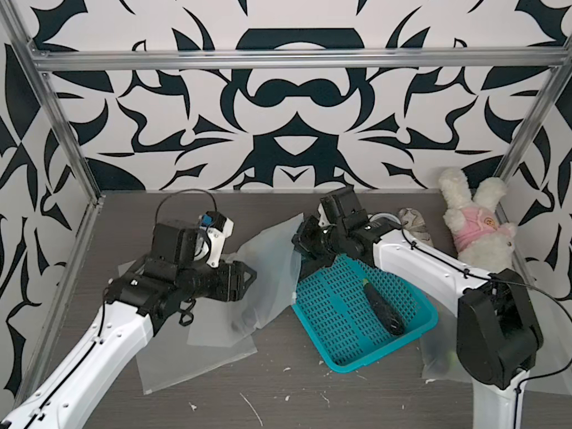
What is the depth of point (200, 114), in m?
1.072
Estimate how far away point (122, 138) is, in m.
1.120
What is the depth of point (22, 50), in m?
0.906
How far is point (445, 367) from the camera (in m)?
0.881
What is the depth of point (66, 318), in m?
0.971
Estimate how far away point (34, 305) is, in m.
0.977
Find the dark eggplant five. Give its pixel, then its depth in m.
(390, 317), 0.931 m
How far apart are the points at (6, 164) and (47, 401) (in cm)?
64.1
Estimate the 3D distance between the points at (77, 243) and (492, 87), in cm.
114.8
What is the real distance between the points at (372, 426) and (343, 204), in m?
0.445
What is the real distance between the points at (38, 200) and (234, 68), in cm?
55.8
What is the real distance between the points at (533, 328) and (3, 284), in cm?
95.7
